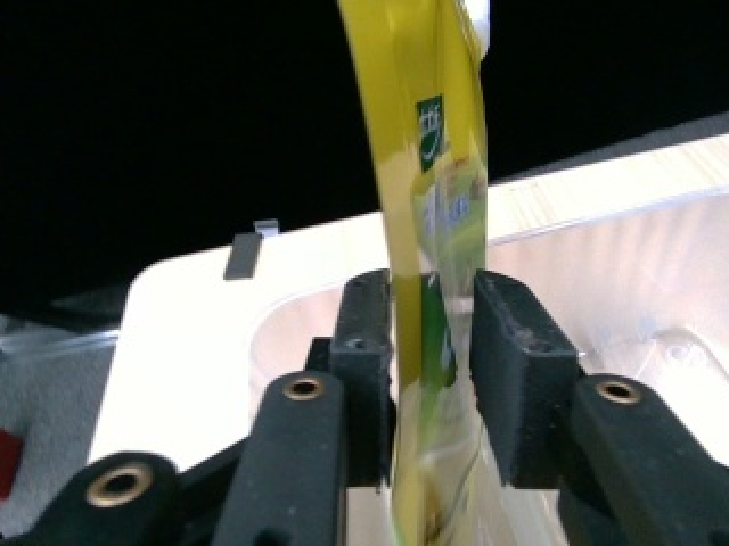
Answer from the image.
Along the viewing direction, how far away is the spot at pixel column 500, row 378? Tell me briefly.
8.0 cm from the camera.
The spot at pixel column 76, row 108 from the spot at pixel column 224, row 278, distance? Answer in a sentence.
They're about 63.2 cm apart.
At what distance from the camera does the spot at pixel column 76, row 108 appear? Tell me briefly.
Roughly 80.7 cm.
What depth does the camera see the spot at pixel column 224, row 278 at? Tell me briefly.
About 36.4 cm from the camera.
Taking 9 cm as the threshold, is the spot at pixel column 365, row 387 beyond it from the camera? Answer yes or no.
no
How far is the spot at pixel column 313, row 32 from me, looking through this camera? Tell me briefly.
Close to 73.7 cm.
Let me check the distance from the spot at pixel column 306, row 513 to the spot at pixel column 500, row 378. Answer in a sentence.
That's roughly 4.2 cm.
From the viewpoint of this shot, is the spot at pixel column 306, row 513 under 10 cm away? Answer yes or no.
yes
